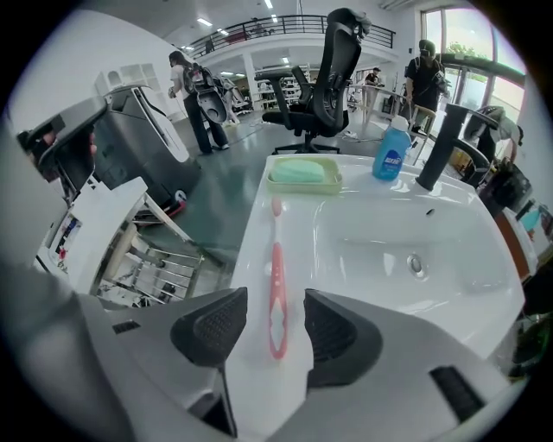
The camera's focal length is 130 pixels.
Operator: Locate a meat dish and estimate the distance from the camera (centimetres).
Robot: I can't spot any meat dish.
